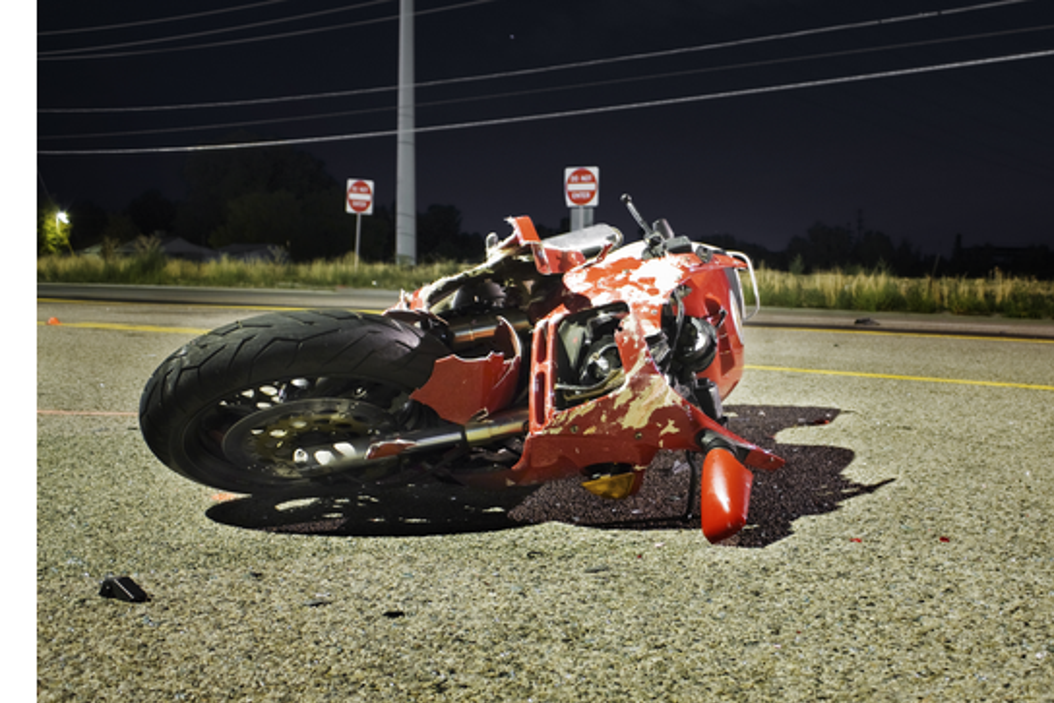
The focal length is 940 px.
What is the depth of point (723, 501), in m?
2.832
